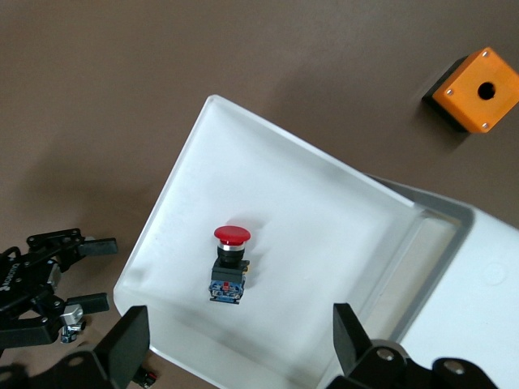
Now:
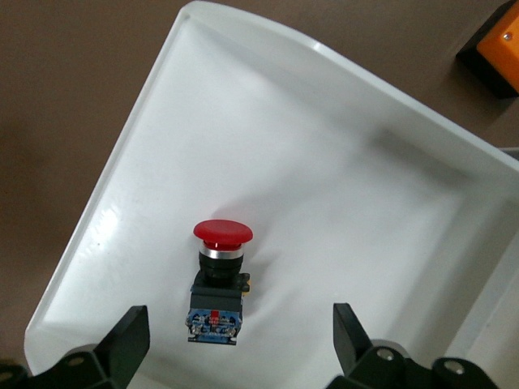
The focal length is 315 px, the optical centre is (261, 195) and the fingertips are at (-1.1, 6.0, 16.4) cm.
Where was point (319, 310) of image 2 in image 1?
[295, 286]
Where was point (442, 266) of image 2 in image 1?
[375, 261]
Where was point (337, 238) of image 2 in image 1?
[308, 240]
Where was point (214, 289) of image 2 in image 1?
[226, 269]
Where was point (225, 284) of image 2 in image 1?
[232, 266]
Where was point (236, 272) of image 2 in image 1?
[240, 259]
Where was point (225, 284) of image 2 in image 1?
[233, 266]
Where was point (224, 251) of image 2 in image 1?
[232, 246]
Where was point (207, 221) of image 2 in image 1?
[222, 227]
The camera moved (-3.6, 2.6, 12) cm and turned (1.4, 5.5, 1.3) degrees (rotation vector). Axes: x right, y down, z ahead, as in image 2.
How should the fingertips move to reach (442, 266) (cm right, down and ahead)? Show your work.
Same point in image 1: (375, 261)
Lens distortion: small
Corrected for the turn = (375, 261) rotated by (-1.4, -5.5, -1.3) degrees = (344, 265)
Disparity in x = 344 - 442 = -98 px
Pixels from centre = 344 - 261 = 83 px
Depth = (focal length * move right - pixels from centre * move ahead) / disparity = (315 * (-3.6) - 83 * 12) / (-98) = (-1134 - 996) / (-98) = -2130 / (-98) = 21.7 cm
Right of the camera = (x - centre x) * depth / focal length = (442 - 261) * 21.7 / 315 = 12.5 cm
Down from the camera = (y - centre y) * depth / focal length = (266 - 195) * 21.7 / 315 = 4.9 cm
Offset = (right, down, depth) - fingertips = (12.5, 4.9, 21.7) - (-1.1, 6.0, 16.4) = (13.6, -1.1, 5.3) cm
Between the fingers? no
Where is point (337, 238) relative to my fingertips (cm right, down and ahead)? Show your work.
Same point in image 1: (308, 240)
Lens distortion: small
Corrected for the turn = (308, 240) rotated by (-1.4, -5.5, -1.3) degrees = (279, 247)
Disparity in x = 279 - 337 = -58 px
Pixels from centre = 279 - 261 = 18 px
Depth = (focal length * move right - pixels from centre * move ahead) / disparity = (315 * (-3.6) - 18 * 12) / (-58) = (-1134 - 216) / (-58) = -1350 / (-58) = 23.3 cm
Right of the camera = (x - centre x) * depth / focal length = (337 - 261) * 23.3 / 315 = 5.6 cm
Down from the camera = (y - centre y) * depth / focal length = (238 - 195) * 23.3 / 315 = 3.2 cm
Offset = (right, down, depth) - fingertips = (5.6, 3.2, 23.3) - (-1.1, 6.0, 16.4) = (6.7, -2.8, 6.9) cm
Between the fingers? no
